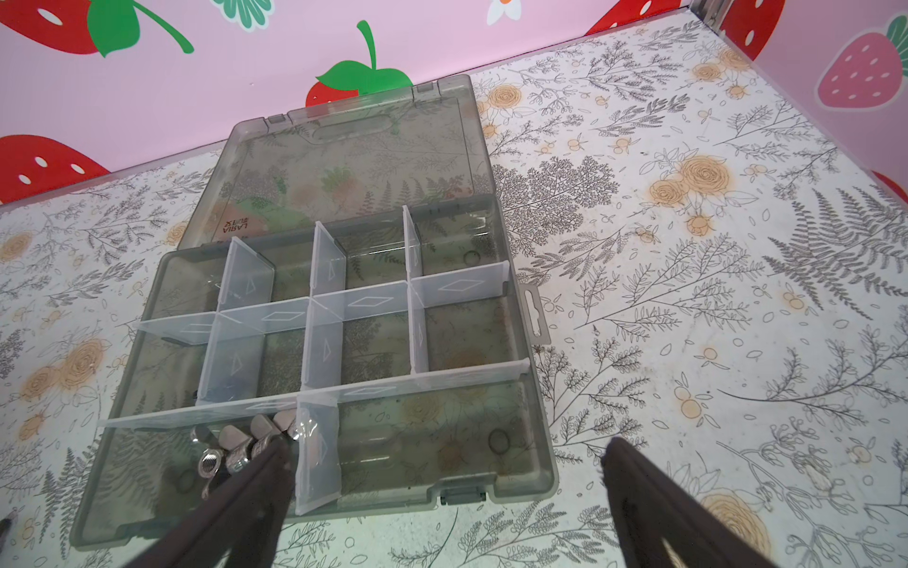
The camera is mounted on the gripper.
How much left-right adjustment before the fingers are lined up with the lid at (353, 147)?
10.8 cm left.
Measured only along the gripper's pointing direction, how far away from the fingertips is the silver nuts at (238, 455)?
9.2 cm.
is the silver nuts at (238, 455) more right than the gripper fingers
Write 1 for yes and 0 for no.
0
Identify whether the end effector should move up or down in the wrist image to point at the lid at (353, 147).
Up.
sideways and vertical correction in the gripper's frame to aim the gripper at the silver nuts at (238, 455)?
15.1 cm left and 12.5 cm down.
